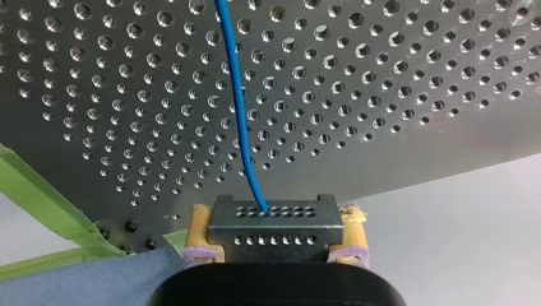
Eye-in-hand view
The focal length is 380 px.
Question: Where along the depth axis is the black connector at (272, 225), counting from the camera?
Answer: Roughly 0.115 meters.

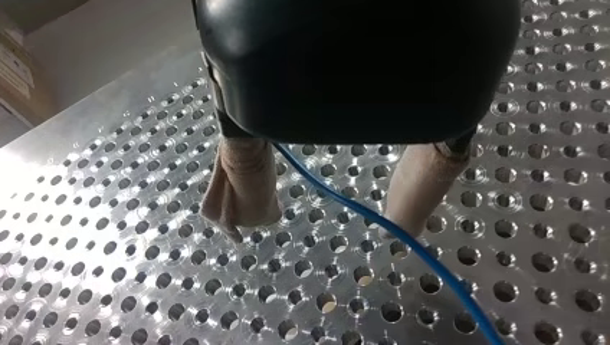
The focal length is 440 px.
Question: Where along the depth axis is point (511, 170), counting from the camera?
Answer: Roughly 0.201 meters.

